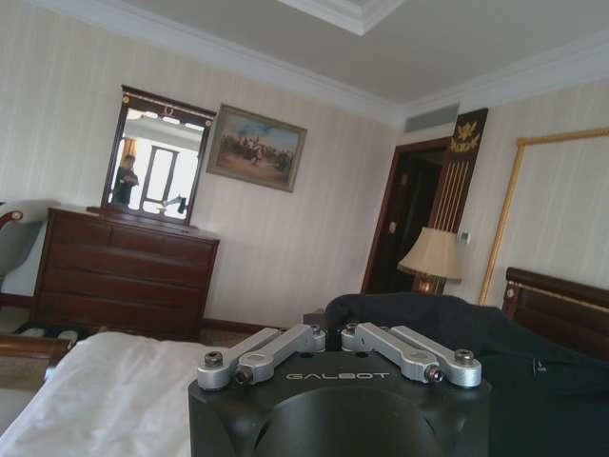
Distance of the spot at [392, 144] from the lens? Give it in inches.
roughly 150.7 in

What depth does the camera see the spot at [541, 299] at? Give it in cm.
roughly 197.7 cm

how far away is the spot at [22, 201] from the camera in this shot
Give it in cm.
roughly 232.0 cm

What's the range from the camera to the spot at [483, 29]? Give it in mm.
roughly 2177 mm

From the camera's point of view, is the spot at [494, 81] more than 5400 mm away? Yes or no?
no

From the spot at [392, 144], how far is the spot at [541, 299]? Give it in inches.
roughly 89.4 in

